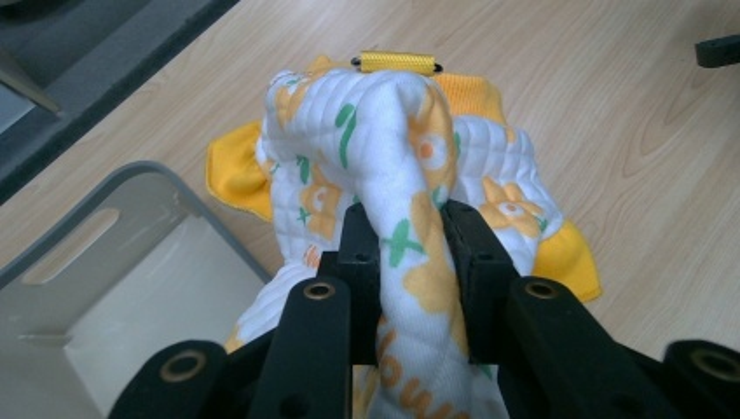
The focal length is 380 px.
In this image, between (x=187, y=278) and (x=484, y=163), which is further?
(x=187, y=278)

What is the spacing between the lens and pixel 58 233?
278 mm

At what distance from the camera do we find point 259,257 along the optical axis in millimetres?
343

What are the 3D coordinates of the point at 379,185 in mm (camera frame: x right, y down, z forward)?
(2, -5, 87)

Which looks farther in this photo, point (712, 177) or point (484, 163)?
point (712, 177)

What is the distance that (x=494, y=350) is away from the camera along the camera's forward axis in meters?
0.081

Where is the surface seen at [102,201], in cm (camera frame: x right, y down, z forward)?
(-20.8, -0.6, 29.1)

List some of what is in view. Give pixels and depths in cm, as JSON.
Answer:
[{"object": "grey bin", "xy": [131, 288], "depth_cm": 34.5}, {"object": "cloth", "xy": [411, 175], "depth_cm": 8.7}]

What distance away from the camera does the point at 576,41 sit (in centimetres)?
37.9

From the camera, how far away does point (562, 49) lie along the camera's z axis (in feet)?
1.238

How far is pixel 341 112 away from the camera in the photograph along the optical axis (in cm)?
10.3

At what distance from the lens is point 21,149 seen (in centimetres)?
115.5

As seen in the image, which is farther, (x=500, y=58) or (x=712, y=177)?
(x=500, y=58)

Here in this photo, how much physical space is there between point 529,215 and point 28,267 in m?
0.340

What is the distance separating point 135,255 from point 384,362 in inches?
13.59

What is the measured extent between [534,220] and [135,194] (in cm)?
30.1

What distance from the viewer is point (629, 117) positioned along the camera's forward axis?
34.3 centimetres

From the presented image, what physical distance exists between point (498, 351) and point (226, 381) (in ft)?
0.178
